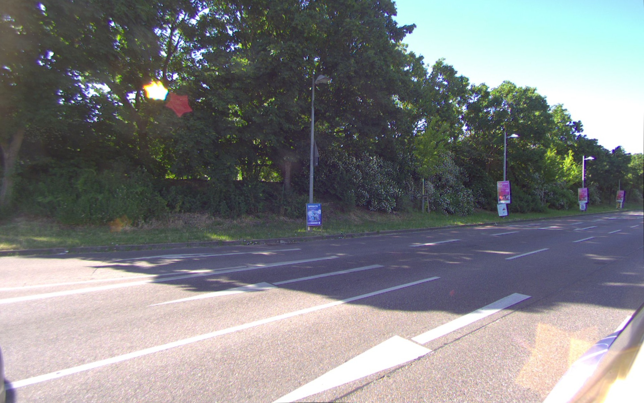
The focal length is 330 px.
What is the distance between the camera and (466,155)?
2899cm

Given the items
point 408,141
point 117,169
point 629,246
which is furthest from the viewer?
point 408,141

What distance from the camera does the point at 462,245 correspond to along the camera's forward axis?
10999mm

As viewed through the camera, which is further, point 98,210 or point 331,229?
point 331,229

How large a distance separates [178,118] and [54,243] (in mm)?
5208

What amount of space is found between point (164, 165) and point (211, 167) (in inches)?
233

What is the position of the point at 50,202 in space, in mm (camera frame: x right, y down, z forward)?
(-9075, 145, 11291)

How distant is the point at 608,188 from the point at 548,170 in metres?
36.5

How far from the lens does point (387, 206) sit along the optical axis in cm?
2031

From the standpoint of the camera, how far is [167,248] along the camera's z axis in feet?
32.5

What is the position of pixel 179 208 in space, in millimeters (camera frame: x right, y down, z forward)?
(-5649, 409, 13590)

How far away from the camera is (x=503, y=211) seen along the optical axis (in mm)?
24715

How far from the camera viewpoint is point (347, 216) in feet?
59.2

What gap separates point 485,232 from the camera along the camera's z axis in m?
15.4

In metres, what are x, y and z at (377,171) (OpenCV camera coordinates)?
(3.69, -1.55, 20.67)

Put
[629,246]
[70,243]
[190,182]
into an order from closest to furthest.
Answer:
1. [70,243]
2. [629,246]
3. [190,182]

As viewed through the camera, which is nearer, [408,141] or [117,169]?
[117,169]

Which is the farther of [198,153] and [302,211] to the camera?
[302,211]

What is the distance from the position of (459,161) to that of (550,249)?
21.3 metres

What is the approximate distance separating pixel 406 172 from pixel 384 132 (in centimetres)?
913

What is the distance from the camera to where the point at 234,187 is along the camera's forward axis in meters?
17.0

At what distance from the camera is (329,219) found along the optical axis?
1659cm

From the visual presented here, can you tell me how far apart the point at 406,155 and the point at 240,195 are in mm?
15193
